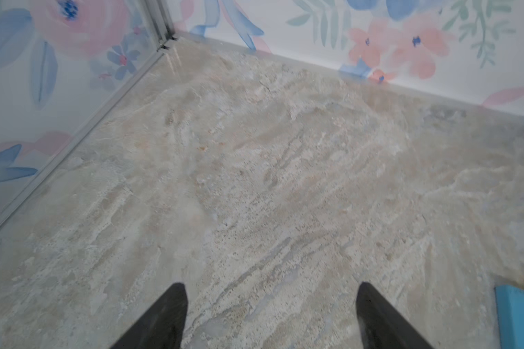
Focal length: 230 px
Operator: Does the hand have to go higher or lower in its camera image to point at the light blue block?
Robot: down
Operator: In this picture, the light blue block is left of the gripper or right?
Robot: right
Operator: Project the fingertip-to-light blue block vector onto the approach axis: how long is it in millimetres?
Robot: 65
